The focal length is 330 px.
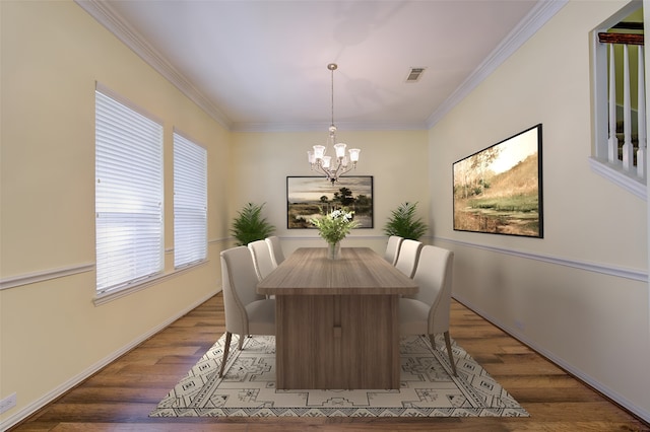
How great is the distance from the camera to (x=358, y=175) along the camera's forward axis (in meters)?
5.98

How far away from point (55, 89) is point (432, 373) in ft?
11.1

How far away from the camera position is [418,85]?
169 inches

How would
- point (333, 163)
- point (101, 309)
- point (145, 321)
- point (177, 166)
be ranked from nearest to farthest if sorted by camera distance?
point (101, 309)
point (145, 321)
point (177, 166)
point (333, 163)

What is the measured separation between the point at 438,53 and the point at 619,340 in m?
2.95

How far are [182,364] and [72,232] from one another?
1322mm

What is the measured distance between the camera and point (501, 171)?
11.3ft

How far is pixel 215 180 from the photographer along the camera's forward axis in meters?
5.34

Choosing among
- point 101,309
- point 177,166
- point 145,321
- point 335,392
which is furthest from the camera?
point 177,166

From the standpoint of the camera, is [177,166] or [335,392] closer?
[335,392]

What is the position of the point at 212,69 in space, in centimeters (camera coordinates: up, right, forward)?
(171, -131, 380)

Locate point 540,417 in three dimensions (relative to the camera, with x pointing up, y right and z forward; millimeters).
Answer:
(-1205, 1290, 1954)

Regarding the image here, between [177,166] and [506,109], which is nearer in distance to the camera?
[506,109]

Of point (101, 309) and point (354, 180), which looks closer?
point (101, 309)

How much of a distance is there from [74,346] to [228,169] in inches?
156

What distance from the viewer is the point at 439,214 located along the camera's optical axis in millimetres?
5461

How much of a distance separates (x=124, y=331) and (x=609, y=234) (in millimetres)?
3829

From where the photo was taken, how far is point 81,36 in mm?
2490

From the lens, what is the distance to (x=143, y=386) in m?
2.34

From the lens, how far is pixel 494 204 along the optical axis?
11.8 feet

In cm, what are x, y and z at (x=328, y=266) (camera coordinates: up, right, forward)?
(-44, 3, 283)

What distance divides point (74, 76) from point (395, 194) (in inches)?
189

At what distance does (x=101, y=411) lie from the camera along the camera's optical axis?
205cm
